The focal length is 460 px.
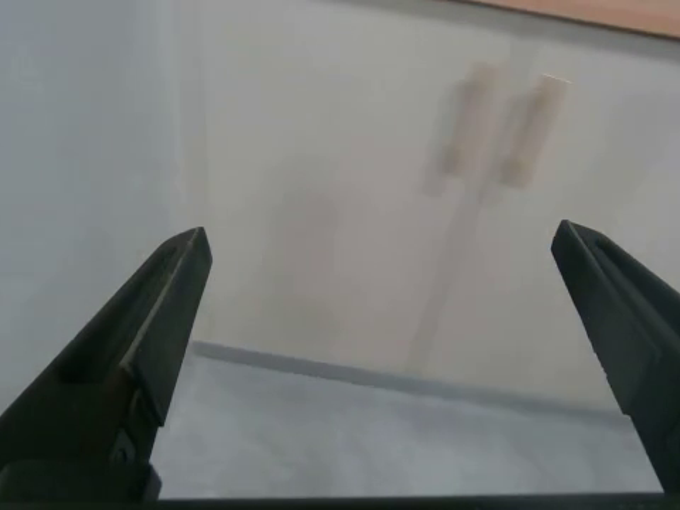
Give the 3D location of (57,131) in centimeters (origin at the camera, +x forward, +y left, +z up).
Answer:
(41.8, 25.1, 11.0)

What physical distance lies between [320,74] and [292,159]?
11.8cm

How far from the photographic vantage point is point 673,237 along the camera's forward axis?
64.1 cm

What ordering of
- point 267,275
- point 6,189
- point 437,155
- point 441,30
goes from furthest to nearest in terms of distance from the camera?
point 267,275, point 437,155, point 441,30, point 6,189

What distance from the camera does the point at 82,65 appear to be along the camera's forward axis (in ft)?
1.44

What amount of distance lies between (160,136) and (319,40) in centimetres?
23.4

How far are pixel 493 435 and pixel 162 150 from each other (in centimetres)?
78.3

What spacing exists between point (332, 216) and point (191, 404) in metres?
0.47

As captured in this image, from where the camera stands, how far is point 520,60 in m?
0.52

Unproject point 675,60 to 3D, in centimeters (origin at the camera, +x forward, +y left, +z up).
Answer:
(50.4, -37.2, 21.6)

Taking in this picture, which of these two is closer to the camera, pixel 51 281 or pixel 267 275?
pixel 51 281

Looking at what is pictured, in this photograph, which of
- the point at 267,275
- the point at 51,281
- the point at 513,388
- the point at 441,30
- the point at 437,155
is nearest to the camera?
the point at 51,281

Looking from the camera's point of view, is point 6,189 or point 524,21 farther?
point 524,21

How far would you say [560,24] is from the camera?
1.623 feet

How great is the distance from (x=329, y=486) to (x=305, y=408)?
15.3 centimetres

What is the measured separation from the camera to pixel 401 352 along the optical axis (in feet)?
2.71

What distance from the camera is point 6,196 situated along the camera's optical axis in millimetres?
376

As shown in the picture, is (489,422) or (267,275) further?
(489,422)

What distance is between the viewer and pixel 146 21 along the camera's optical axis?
523mm

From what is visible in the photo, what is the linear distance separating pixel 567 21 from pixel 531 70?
57 millimetres

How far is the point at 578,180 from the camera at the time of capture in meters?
0.60

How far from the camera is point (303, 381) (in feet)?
3.08

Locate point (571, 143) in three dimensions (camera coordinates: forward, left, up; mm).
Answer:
(573, -291, 139)
